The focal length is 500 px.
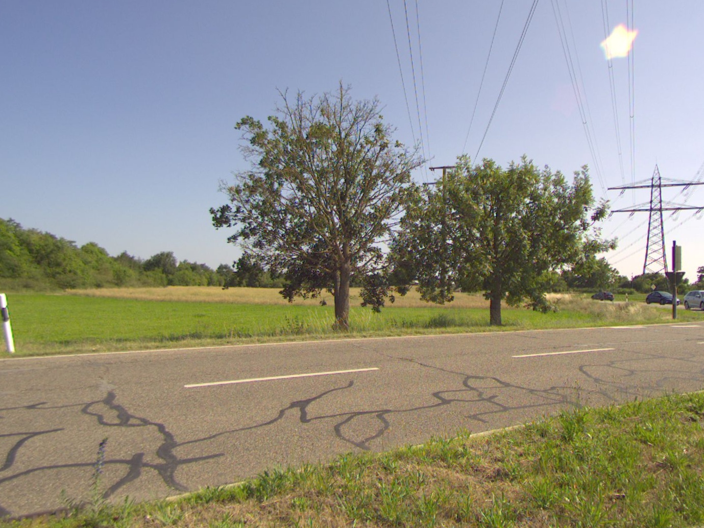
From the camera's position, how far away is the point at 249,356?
8811mm

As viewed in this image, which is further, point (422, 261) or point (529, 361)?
point (422, 261)

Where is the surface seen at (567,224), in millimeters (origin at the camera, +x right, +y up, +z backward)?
(7430, 1290, -17136)

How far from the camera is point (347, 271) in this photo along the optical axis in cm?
1571

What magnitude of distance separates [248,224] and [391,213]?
15.0ft

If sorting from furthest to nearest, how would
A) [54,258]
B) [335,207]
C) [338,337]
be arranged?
[54,258]
[335,207]
[338,337]

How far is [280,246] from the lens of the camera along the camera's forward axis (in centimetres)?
1501

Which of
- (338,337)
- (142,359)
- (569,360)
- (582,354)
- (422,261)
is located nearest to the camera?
(142,359)

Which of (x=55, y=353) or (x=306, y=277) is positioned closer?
(x=55, y=353)

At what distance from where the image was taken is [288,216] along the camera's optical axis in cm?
1497

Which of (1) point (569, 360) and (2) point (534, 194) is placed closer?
(1) point (569, 360)

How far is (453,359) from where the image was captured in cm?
865

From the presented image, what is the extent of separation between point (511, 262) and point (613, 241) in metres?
4.05

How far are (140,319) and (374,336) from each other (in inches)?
651

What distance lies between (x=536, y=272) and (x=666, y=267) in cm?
752

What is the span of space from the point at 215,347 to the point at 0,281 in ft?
211

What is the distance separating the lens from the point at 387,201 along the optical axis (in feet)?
52.6

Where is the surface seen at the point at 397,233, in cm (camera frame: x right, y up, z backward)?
(171, 109, -1886)

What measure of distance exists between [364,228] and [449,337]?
5.96 metres

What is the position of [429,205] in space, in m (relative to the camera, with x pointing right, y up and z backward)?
(2.65, 1.92, -17.03)

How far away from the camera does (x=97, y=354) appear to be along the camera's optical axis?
8.52 metres

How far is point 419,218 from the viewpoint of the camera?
59.2 feet

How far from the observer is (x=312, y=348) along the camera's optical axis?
977 cm
